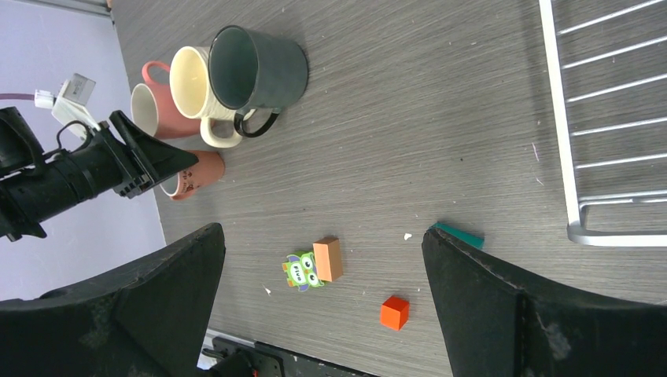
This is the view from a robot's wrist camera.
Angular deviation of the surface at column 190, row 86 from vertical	37 degrees
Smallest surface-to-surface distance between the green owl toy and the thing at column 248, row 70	165 mm
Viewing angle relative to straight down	38 degrees
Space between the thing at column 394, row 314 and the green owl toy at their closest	93 mm
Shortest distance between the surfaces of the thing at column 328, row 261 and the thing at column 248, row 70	146 mm
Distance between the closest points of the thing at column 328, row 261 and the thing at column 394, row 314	70 mm
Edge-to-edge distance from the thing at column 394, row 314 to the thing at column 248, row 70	237 mm
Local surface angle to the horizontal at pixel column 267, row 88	89 degrees
